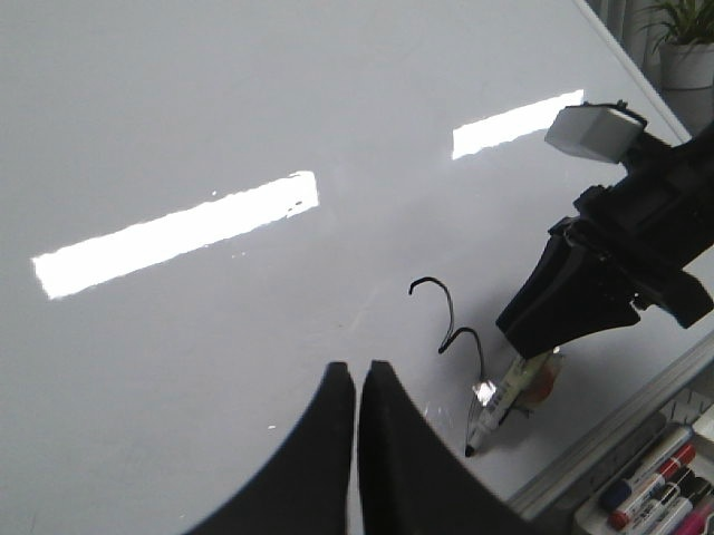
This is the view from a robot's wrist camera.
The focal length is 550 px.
**Question:** Give a pixel on a whiteboard, and its distance along the optical axis in cm. Don't guess: give None if it isn't shown.
**Answer:** x=224, y=100, 41.8 centimetres

**Question:** Give the depth of the spot at x=589, y=106 relative to the camera. In cm, please. Number only.
**Answer:** 31.3

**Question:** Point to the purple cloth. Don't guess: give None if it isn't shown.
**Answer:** None

**Question:** Point to a marker pen, then give the depth in cm. Don't guess: give None if it isn't shown.
**Answer:** x=497, y=407, 37.0 centimetres

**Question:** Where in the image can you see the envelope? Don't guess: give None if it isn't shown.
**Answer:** None

